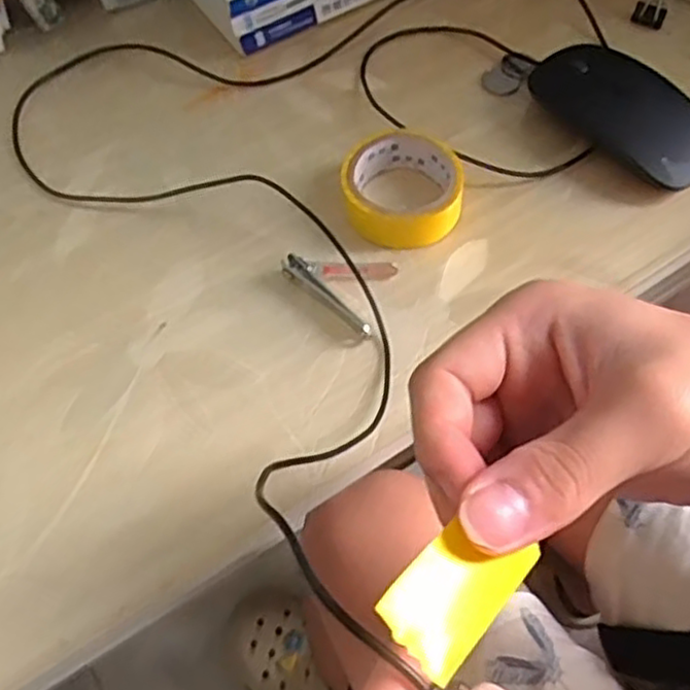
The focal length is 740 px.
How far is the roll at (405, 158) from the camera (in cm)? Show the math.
Edge pixels: (339, 184), (464, 184)
Actual size ≈ 6.5 cm
Size in pixels = 464 − 339 = 125 px
Distance from the camera = focal length × actual size / size in pixels = 740 × 6.5 / 125 = 38.5 cm
